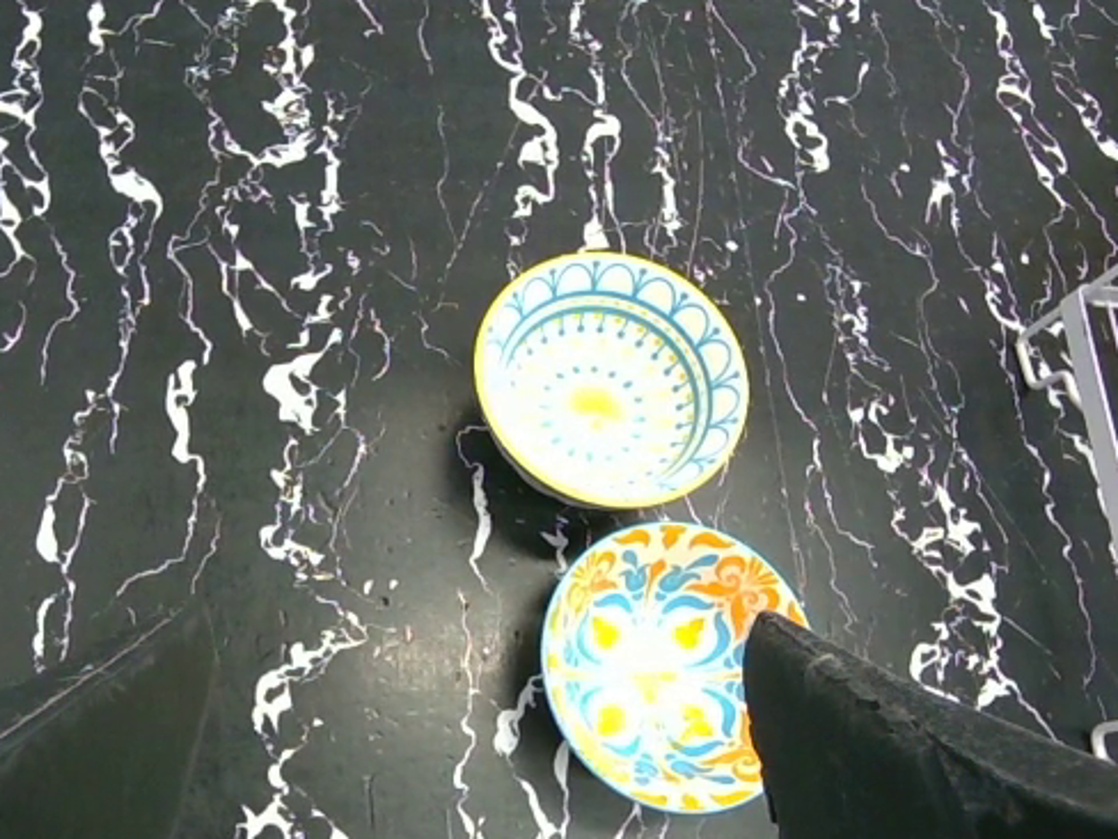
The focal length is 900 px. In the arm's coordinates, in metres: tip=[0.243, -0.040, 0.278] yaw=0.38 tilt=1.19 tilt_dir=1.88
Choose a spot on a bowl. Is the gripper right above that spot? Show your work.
Bowl: pixel (610, 370)
Where the gripper would land: (380, 733)
Error right in the picture ~ 0.104 m
Error up in the picture ~ 0.173 m
Picture right, in the arm's axes = (cos(yaw), sin(yaw)) = (cos(0.38), sin(0.38)) = (0.929, 0.371)
Picture up, in the arm's axes = (-sin(yaw), cos(yaw)) = (-0.371, 0.929)
Move = error right * picture right + error up * picture up = 0.104 * (0.929, 0.371) + 0.173 * (-0.371, 0.929) = (0.032, 0.199) m
New position = tip + move = (0.243, -0.040) + (0.032, 0.199) = (0.275, 0.159) m
Distance to move = sqrt(0.032**2 + 0.199**2) = 0.202 m
Lined up (within 0.02 m)? 0.202 >= 0.02, so no
